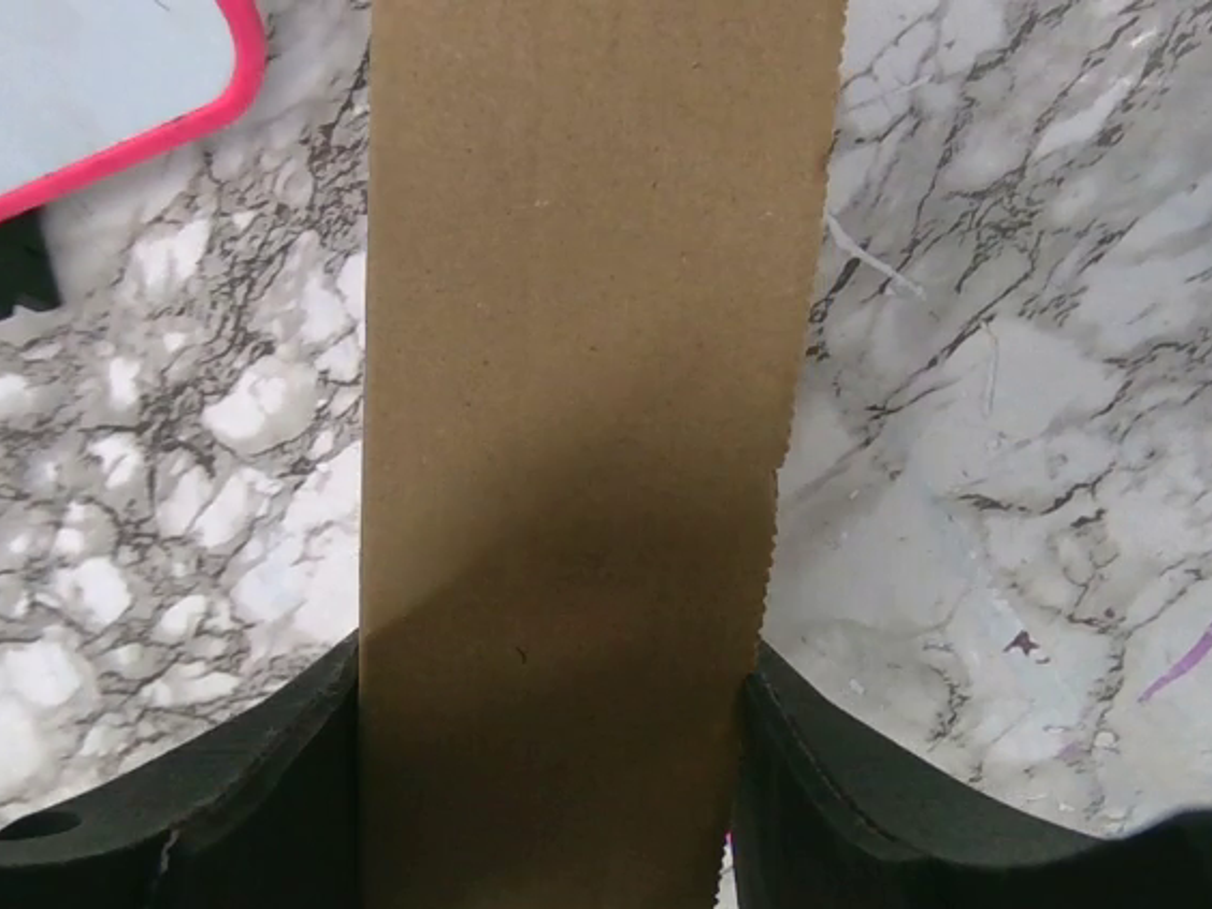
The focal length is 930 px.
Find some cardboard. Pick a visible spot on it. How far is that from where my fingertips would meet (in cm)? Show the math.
Where the fingertips would meet: pixel (554, 645), depth: about 14.9 cm
Cardboard: pixel (600, 130), depth: about 9.8 cm
Forward = object depth - fingertip depth = 9.8 - 14.9 = -5.1 cm
Right of the fingertips: about 0.7 cm
Down from the fingertips: about -6.1 cm
Distance = sqrt(forward^2 + right^2 + down^2) = sqrt((-5.1)^2 + 0.7^2 + (-6.1)^2) = 8.0 cm
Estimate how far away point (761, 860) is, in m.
0.111
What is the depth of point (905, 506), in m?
0.209
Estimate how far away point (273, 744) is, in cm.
9.5
